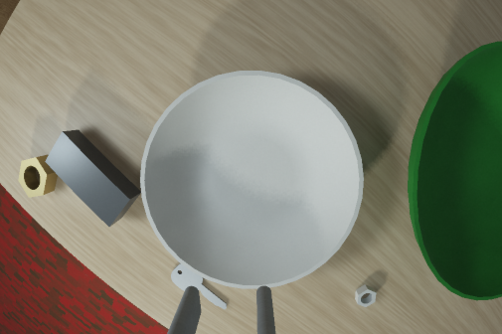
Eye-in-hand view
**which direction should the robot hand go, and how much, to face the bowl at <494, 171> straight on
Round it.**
Approximately 22 cm right and 4 cm up.

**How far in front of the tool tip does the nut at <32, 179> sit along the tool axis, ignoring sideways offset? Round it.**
Around 12 cm forward.

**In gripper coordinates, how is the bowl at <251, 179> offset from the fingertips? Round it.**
1 cm right, 2 cm up and 12 cm forward from the fingertips.

